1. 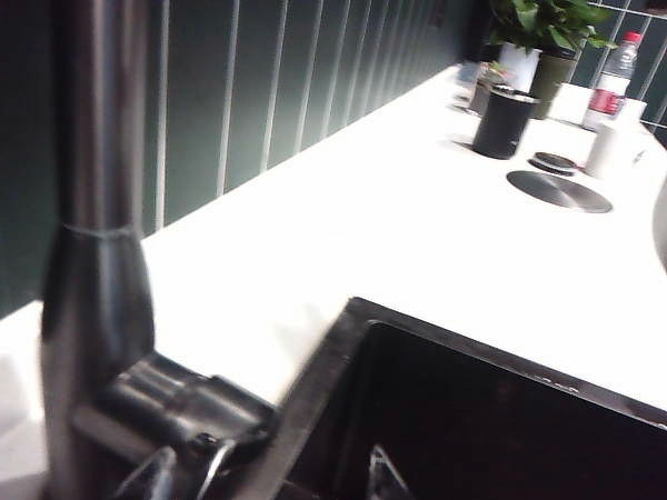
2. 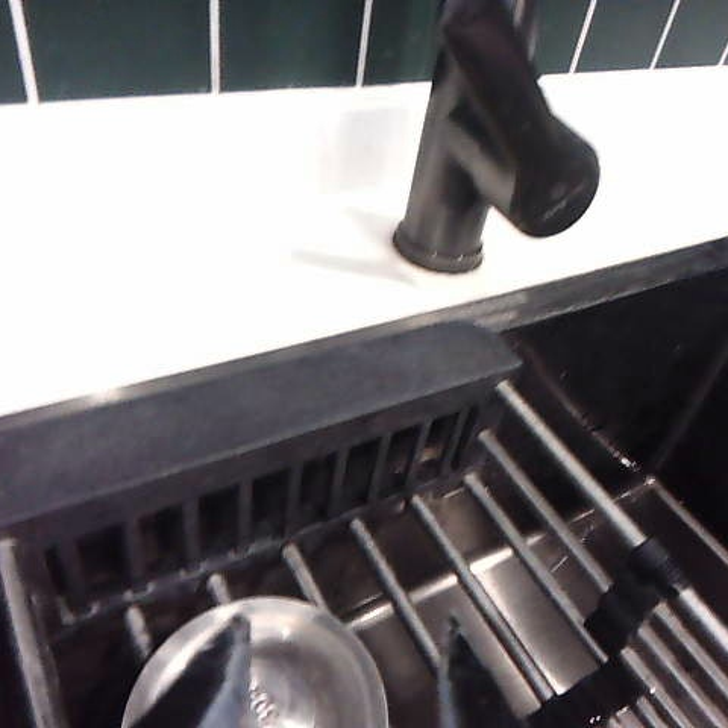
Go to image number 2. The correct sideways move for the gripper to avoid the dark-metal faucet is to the left.
